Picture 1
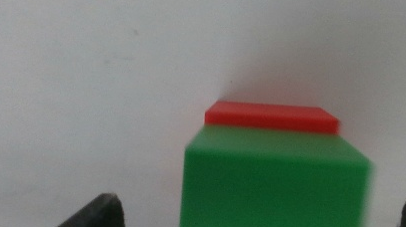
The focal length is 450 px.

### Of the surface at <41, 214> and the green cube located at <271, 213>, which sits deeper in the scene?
the surface at <41, 214>

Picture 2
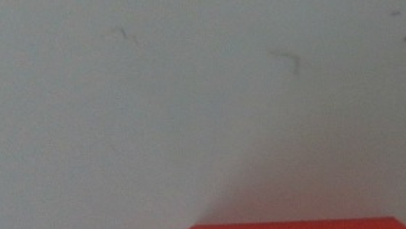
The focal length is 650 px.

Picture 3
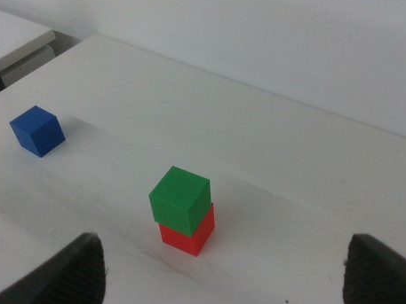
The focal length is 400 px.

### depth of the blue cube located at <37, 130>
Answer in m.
0.591 meters

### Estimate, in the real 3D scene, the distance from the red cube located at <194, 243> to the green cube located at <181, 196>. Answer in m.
0.074 meters

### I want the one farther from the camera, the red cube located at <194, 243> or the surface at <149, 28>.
the surface at <149, 28>

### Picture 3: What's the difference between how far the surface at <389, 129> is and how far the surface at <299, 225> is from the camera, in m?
0.106 meters

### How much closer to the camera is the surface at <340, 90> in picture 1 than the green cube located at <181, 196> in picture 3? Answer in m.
0.225 meters

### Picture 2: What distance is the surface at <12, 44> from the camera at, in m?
0.180 meters

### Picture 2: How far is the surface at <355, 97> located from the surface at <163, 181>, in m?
0.055 meters

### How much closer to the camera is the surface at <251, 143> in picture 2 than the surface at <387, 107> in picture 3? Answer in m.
0.441 meters

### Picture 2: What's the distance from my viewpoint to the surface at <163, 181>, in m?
0.173 meters

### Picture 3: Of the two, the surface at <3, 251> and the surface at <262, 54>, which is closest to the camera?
the surface at <3, 251>

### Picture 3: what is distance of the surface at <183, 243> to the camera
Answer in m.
0.495 meters

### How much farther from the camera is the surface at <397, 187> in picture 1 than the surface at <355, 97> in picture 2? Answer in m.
0.053 meters

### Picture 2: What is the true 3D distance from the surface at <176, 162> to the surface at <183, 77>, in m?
0.022 meters

